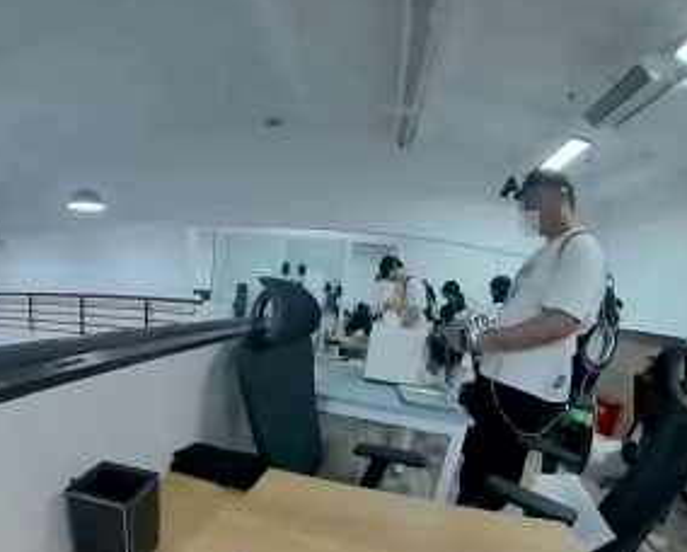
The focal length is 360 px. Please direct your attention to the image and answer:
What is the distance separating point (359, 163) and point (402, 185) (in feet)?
2.109

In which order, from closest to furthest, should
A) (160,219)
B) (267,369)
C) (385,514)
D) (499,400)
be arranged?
(385,514), (267,369), (499,400), (160,219)

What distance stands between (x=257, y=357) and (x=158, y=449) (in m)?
0.336

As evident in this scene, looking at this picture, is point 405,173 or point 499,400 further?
point 405,173

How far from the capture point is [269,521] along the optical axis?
1.549 ft

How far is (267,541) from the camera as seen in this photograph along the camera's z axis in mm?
420

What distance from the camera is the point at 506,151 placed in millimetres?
5137

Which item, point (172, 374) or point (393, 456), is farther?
point (393, 456)

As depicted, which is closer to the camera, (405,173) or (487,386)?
(487,386)

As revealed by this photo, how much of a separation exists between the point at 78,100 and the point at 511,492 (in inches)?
200.31

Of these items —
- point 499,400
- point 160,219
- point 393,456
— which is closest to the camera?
point 393,456

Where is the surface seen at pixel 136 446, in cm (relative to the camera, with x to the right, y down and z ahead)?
(-31.1, 25.0, 45.2)

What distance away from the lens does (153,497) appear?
338 mm

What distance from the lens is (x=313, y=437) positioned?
3.497 ft

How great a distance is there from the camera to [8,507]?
20.4 centimetres

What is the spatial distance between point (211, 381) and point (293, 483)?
303mm

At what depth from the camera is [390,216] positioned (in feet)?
17.754

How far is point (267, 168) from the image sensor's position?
5.261 m

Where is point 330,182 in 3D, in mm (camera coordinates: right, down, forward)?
(-158, -1285, 5351)

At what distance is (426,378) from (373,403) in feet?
1.866

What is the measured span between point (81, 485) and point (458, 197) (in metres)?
5.547

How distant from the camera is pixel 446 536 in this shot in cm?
52.2

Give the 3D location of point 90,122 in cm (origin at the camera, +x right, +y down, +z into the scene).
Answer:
(-296.0, -219.4, 404.7)
